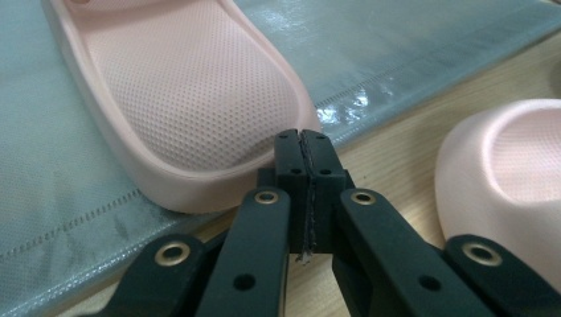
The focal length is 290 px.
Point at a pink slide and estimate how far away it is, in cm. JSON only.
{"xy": [193, 90], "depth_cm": 12.1}
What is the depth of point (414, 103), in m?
0.164
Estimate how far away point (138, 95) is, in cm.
11.8
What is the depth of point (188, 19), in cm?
14.9
